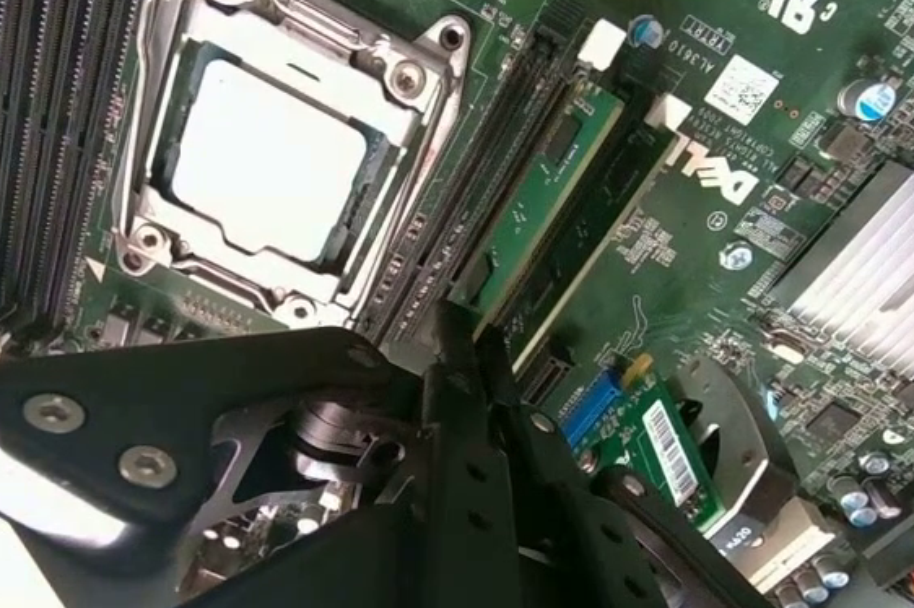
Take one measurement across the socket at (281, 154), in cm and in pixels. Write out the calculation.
Actual size ≈ 7.9 cm
Endpoints: (129, 128), (430, 180)
Size in the image = √((430 − 129)² + (180 − 128)²) = 305 px
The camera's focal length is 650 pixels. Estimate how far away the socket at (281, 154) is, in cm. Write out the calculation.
Depth = focal length × actual size ÷ size in the image = 650 × 7.9 ÷ 305 = 16.8 cm
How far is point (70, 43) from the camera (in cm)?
15.8
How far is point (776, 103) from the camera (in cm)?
15.2
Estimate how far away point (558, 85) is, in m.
0.153
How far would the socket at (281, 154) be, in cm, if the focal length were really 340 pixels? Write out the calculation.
Depth = focal length × actual size ÷ size in the image = 340 × 7.9 ÷ 305 = 8.8 cm
